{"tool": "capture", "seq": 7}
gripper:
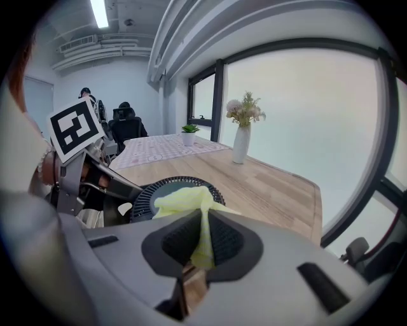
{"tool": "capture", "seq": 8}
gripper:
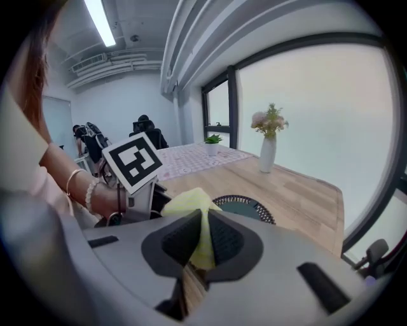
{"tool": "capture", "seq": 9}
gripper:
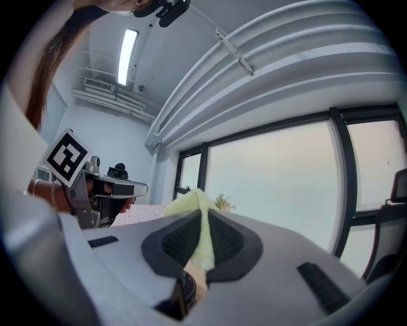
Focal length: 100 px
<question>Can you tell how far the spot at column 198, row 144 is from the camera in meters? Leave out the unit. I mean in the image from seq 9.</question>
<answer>1.82</answer>
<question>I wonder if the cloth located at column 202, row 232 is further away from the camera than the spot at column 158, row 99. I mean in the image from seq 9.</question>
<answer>No</answer>
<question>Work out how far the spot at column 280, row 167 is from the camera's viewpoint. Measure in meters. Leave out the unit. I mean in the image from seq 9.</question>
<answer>0.79</answer>
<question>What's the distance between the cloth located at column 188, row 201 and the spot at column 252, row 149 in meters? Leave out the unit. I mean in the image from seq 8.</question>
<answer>1.27</answer>
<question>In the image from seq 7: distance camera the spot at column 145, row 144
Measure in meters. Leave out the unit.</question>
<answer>0.71</answer>
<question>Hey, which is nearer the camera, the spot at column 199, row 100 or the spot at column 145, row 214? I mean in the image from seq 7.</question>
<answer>spot at column 145, row 214</answer>
